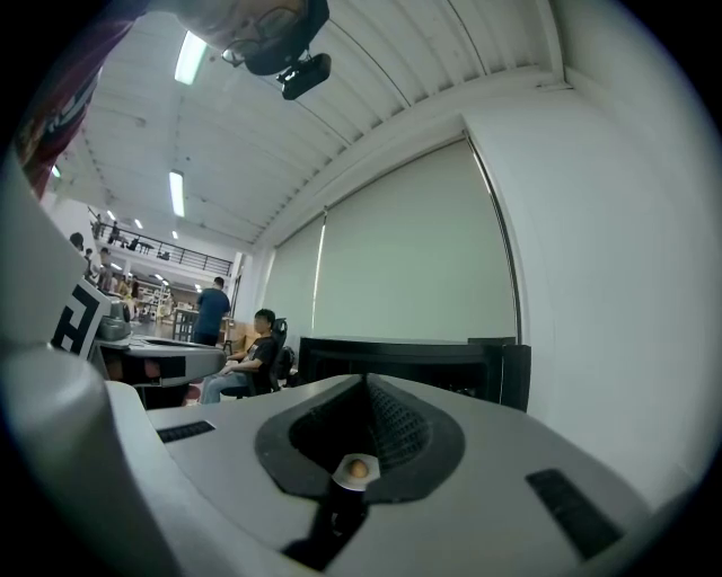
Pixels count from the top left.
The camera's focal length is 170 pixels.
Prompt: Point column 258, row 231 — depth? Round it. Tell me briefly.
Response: I'd say 3.8m.

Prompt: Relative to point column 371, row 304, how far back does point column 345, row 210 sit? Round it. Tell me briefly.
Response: Something like 0.6m.

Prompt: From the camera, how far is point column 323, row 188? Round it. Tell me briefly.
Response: About 2.2m.

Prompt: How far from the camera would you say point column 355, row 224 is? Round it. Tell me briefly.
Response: Looks like 1.9m.

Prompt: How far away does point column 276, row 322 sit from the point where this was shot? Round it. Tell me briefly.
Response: Maybe 1.9m.

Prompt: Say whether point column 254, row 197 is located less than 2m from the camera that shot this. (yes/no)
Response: No

